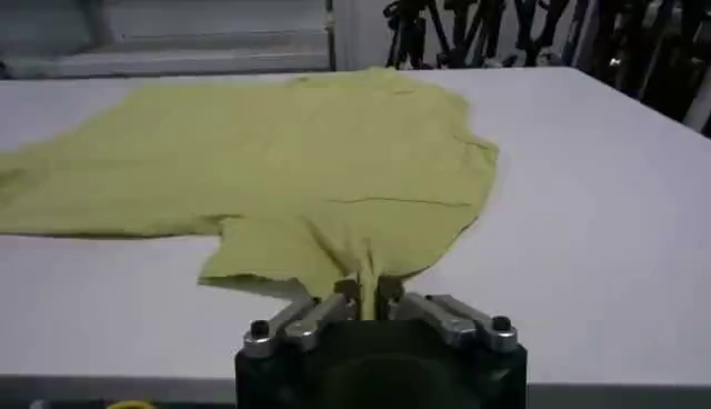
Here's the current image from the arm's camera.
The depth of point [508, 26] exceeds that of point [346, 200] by 37.3 inches.
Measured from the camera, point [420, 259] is 9.9 inches away.
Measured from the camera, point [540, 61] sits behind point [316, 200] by 40.5 inches.
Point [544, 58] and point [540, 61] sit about 1.1 inches from each other.
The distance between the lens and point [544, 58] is 53.1 inches.
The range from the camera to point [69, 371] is 7.5 inches.
